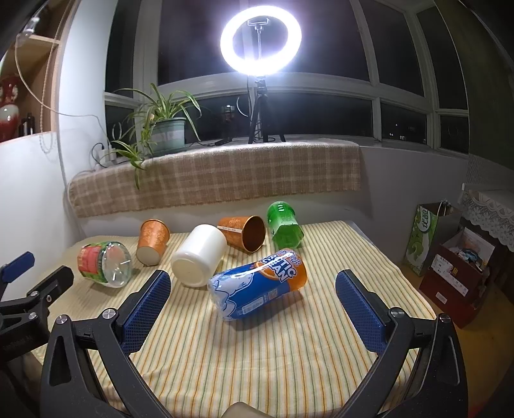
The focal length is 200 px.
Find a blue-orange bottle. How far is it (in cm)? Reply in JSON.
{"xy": [257, 291], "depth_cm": 22.3}
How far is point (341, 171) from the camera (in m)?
0.473
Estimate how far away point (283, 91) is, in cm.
106.2
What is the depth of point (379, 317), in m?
0.061
